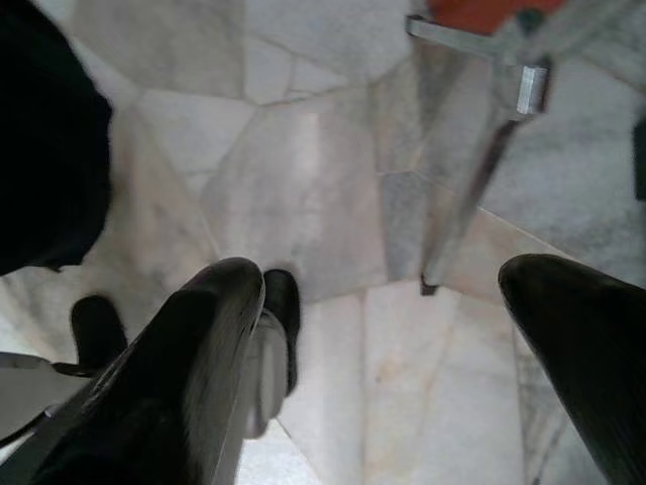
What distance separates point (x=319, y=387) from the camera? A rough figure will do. 0.64 meters or so.
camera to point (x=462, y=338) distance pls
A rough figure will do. Around 0.64 meters.
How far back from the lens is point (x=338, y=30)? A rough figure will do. Maybe 0.63 meters.
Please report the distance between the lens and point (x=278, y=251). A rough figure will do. 0.63 meters from the camera.
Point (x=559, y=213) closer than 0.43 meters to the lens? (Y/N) N
